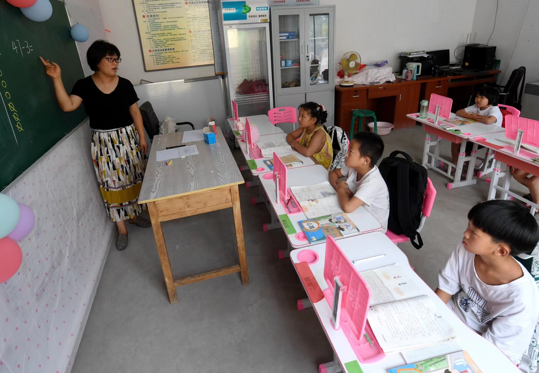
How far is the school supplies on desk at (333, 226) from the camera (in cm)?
157.0
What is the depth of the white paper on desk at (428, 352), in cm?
98.1
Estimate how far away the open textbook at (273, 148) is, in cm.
262.1
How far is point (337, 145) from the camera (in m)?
2.795
